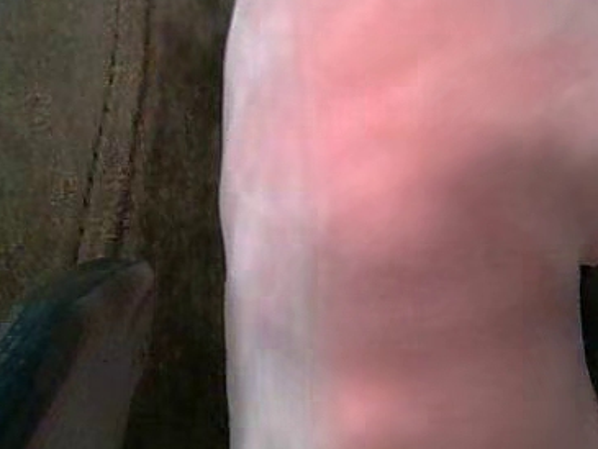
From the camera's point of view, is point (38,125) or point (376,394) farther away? point (38,125)
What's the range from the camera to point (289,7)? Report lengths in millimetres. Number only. 110
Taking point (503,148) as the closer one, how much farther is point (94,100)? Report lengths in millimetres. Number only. 63
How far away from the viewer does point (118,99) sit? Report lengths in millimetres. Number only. 159
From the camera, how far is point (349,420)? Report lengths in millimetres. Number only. 90
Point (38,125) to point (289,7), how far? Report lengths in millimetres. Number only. 68
